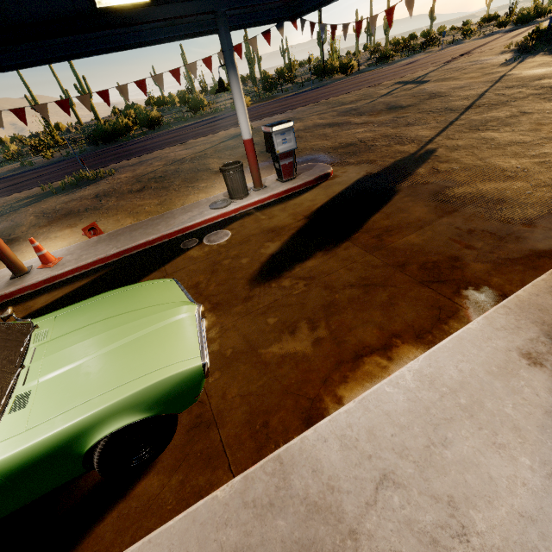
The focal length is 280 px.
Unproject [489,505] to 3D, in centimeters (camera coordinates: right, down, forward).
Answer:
(152, 164, 197)

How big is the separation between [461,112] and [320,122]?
19.7 feet

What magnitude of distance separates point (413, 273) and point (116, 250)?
21.0ft

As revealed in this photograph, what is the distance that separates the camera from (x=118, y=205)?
9758mm

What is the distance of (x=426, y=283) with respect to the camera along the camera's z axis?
13.5ft

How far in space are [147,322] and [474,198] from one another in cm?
662

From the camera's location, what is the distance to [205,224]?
7254 millimetres

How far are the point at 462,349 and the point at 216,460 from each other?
2.79 m

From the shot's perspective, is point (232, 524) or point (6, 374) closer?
point (232, 524)

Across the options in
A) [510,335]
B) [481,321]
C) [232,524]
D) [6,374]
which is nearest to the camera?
[232,524]

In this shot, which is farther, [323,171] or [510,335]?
[323,171]

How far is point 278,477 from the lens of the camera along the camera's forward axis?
2342 mm

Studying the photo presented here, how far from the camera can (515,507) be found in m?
1.94

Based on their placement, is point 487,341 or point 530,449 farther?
point 487,341

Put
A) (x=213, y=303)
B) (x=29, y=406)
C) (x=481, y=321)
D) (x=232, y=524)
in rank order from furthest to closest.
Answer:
(x=213, y=303) → (x=481, y=321) → (x=29, y=406) → (x=232, y=524)

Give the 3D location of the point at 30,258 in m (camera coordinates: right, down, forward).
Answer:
(-6.77, -0.49, 7.61)

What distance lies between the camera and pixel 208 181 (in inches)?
399

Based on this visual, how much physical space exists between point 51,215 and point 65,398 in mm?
10595

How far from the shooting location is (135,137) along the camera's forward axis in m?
23.0

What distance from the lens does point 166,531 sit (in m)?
2.19

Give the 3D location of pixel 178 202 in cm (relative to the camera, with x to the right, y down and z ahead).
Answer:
(-317, -241, 902)

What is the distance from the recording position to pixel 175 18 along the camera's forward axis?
5711 mm

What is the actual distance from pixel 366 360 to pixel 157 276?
4.37 metres
